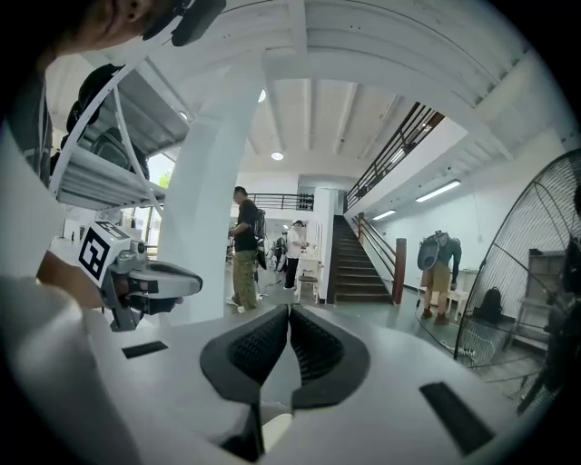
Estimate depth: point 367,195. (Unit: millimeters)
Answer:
3658 mm or so.
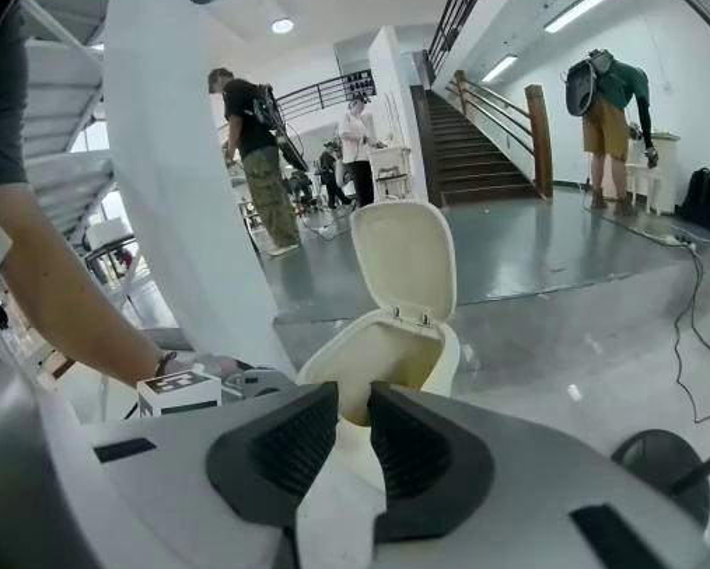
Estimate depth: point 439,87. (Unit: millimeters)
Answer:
3475 mm or so.
